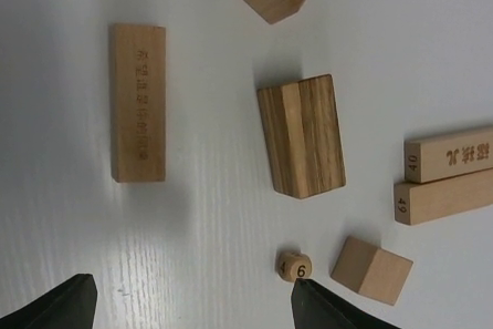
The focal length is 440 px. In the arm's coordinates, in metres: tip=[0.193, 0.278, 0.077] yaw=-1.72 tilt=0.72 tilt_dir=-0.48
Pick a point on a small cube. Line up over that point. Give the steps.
Small cube: at (373, 271)
Spot straight below the gripper: (143, 235)
Gap right in the picture ~ 0.129 m
Gap up in the picture ~ -0.025 m
Picture right, in the arm's axes = (cos(yaw), sin(yaw)) = (cos(-1.72), sin(-1.72)) = (-0.149, -0.989)
Picture up, in the arm's axes = (-sin(yaw), cos(yaw)) = (0.989, -0.149)
Move = gap right * picture right + gap up * picture up = 0.129 * (-0.149, -0.989) + (-0.025) * (0.989, -0.149) = (-0.044, -0.124) m
New position = tip + move = (0.193, 0.278) + (-0.044, -0.124) = (0.149, 0.154) m
Length of the move = sqrt((-0.044)**2 + (-0.124)**2) = 0.132 m
Lined up before the move (within 0.02 m)? 0.132 >= 0.02, so no
